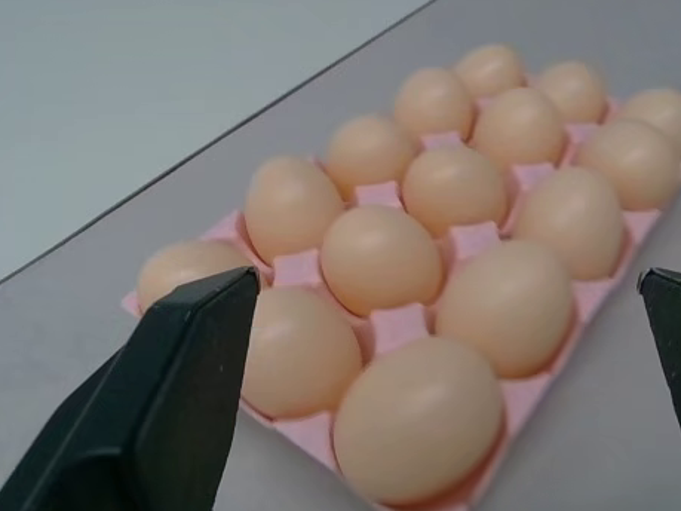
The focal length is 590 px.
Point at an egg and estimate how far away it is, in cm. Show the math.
Pixel: (419, 419)
Opposite edges: (337, 461), (497, 382)
Apparent size = √((497 - 337)² + (461 - 382)²) = 178 px
Physical size ≈ 4.9 cm
Distance = focal length × physical size / apparent size = 590 × 4.9 / 178 = 16.2 cm
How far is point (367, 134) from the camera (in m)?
0.237
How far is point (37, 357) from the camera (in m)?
0.217
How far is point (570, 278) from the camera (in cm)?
18.5
